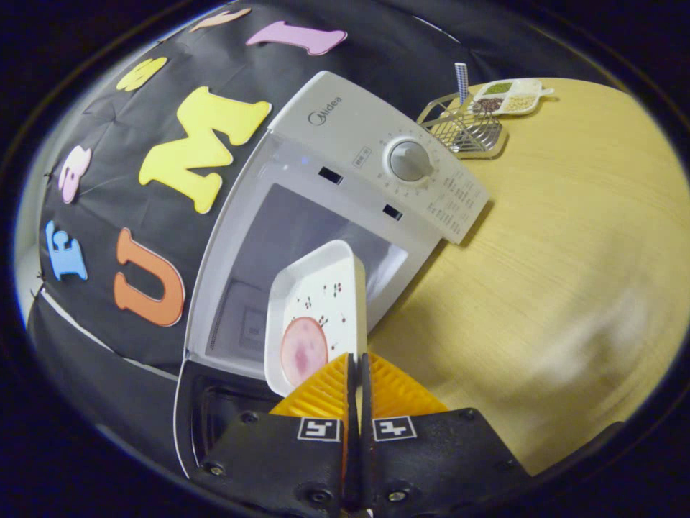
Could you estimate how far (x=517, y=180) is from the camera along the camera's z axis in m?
0.210

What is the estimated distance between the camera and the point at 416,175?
18.6cm

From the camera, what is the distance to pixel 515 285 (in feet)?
0.580

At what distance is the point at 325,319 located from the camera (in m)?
0.200

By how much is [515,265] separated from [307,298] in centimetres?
22.1

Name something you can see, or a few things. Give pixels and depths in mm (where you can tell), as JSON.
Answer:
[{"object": "white tray", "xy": [319, 302], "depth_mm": 217}, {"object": "small divided dish", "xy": [509, 97]}, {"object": "control knob", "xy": [409, 160], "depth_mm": 176}, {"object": "wire rack", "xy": [463, 129]}]

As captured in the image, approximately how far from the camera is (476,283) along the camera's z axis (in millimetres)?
218

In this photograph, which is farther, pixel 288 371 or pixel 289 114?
pixel 288 371

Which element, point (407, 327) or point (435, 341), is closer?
point (435, 341)

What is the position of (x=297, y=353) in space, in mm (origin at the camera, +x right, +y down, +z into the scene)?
(-48, 107, 210)

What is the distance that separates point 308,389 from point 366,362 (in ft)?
0.128

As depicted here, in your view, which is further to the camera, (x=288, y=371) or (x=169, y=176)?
(x=169, y=176)

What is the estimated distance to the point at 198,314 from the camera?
0.232 m

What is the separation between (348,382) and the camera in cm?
10.1

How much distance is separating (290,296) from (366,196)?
16.0cm

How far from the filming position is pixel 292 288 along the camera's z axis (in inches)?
10.87

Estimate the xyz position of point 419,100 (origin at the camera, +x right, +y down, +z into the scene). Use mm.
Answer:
(214, -530, 495)

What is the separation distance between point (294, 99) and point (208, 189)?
1.578 feet
